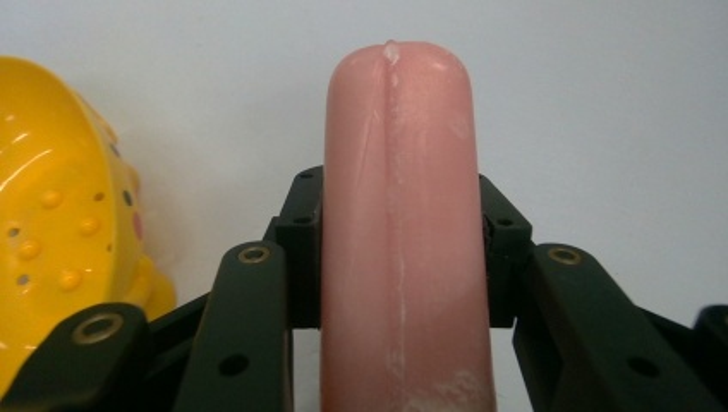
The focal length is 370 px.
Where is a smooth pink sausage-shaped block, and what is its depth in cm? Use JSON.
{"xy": [406, 339], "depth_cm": 6.7}
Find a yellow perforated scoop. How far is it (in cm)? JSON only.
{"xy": [76, 265], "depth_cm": 14.0}
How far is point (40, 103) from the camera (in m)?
0.144
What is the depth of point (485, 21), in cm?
23.9
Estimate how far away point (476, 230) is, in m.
0.076
